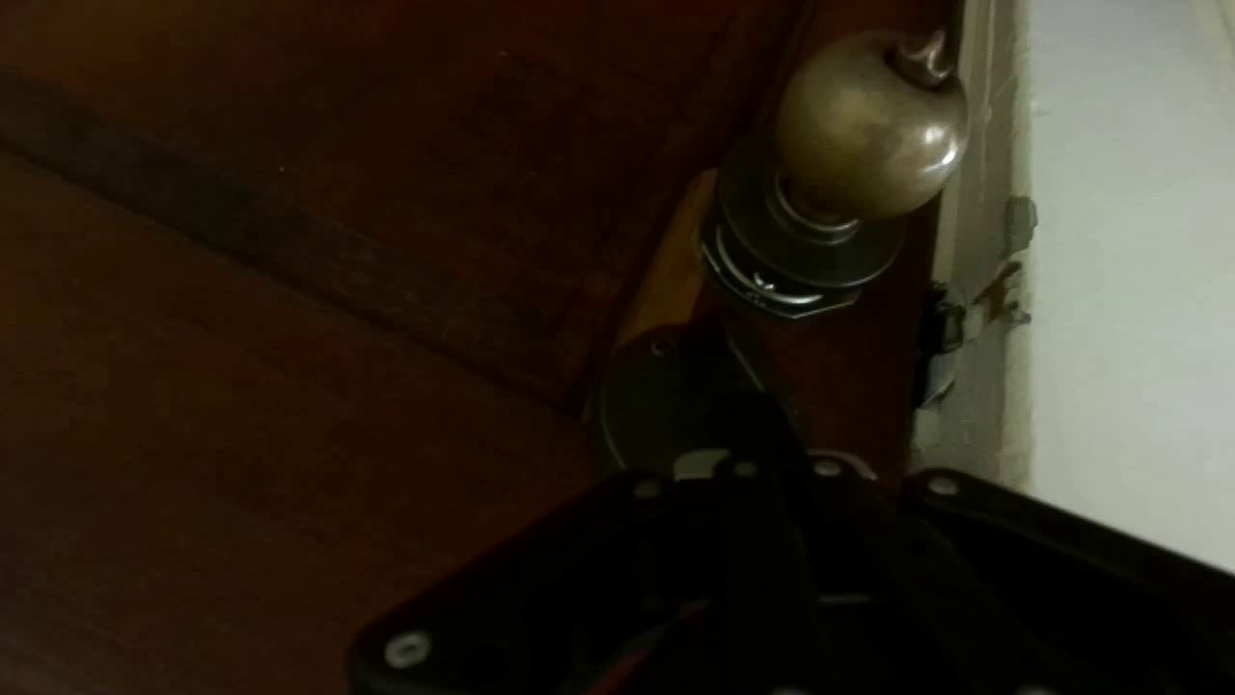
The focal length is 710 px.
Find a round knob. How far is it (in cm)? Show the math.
Location: (872, 122)
Endpoints: (776, 127), (967, 123)
Span in pixels = √((967 − 776)² + (127 − 123)²) = 191 px
Real span ≈ 5.0 cm
Distance from the camera = focal length × real span ÷ span in pixels = 710 × 5.0 ÷ 191 = 18.6 cm
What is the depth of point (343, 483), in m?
0.17
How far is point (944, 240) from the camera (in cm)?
28.4
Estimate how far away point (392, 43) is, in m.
0.28
